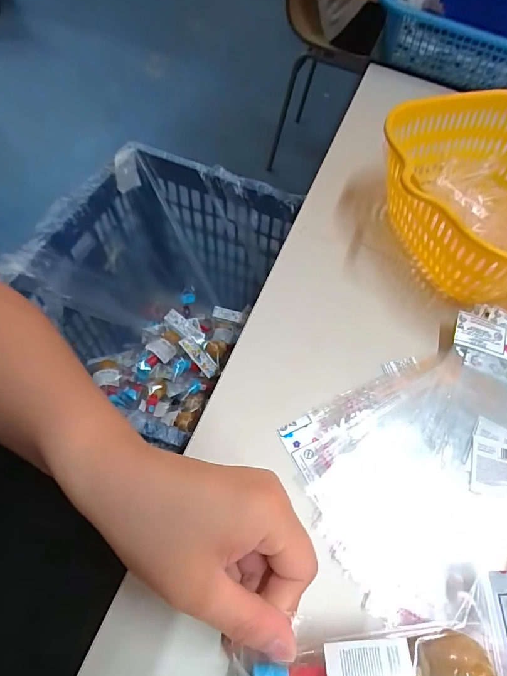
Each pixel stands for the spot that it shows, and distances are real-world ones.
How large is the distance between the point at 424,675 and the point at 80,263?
880 mm

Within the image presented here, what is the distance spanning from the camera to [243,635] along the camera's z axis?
0.506 feet

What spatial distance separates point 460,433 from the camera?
0.249 meters

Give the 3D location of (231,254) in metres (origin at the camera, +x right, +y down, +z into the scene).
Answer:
(-0.050, -0.214, 1.116)

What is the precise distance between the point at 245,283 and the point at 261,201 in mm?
286

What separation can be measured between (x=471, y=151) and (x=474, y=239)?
0.202 m

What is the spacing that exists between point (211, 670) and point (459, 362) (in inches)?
10.42

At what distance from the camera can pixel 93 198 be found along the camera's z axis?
90.3 cm

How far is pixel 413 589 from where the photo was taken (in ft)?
0.667

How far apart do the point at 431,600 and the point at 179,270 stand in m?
1.040

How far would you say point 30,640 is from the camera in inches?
13.00

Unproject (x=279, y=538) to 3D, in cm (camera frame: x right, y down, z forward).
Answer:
(1.2, 9.3, 16.5)

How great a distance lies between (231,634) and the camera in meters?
0.154

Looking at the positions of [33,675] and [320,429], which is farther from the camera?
[33,675]

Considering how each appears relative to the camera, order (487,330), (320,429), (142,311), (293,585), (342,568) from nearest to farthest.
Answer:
(293,585), (342,568), (320,429), (487,330), (142,311)

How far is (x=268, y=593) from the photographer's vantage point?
17.1cm

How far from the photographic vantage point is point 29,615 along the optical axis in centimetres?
34.1

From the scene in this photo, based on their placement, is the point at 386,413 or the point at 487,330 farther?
the point at 487,330

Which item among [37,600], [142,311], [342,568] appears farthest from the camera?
[142,311]

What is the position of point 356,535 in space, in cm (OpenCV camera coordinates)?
(6.5, 12.5, 21.9)

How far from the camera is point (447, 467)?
238mm

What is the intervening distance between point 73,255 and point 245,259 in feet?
1.354

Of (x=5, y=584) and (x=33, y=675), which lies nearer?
(x=33, y=675)
